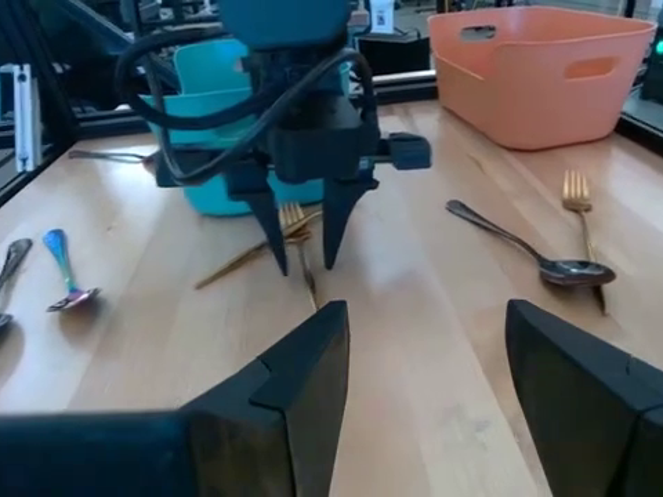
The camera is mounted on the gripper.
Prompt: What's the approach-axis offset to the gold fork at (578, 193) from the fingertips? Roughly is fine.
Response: 30 centimetres.

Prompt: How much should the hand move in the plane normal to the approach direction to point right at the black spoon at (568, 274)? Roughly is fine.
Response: Right by 11 centimetres, then down by 7 centimetres.

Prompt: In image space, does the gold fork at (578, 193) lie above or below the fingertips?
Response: Above.

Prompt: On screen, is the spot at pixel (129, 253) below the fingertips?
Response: No.

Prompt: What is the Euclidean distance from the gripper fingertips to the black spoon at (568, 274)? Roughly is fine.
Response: 22 centimetres.

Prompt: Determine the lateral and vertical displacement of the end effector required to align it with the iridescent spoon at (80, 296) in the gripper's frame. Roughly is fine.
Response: Left by 23 centimetres, then down by 9 centimetres.

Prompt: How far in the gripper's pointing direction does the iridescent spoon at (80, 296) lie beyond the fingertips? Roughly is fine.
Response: 19 centimetres.

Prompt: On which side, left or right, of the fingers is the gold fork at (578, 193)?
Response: Right.

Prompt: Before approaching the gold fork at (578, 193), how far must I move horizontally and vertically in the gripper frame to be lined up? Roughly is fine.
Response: Right by 17 centimetres, then down by 4 centimetres.

